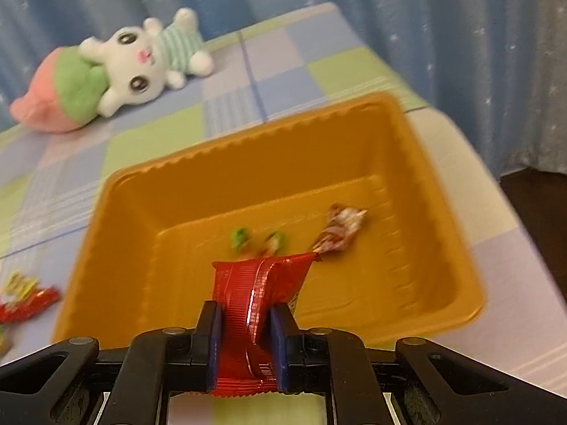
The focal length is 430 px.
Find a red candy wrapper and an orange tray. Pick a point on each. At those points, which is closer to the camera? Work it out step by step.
Red candy wrapper: at (247, 288), depth ≈ 13.7 cm
Orange tray: at (165, 219), depth ≈ 40.8 cm
Depths: 13.7 < 40.8
Closer to the camera: red candy wrapper
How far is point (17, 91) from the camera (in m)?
0.843
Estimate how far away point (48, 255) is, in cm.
45.8
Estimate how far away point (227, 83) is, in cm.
58.6
